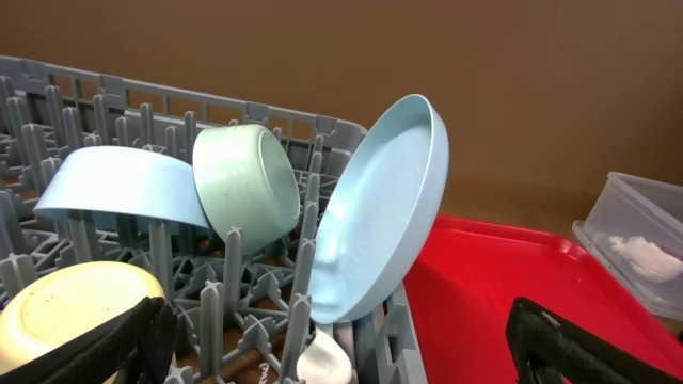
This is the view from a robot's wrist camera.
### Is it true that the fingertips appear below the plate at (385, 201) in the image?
yes

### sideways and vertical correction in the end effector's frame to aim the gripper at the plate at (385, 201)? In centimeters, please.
3.7 cm right and 6.4 cm down

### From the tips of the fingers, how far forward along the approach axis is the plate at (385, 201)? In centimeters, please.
19.1 cm

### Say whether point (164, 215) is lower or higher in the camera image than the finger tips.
higher

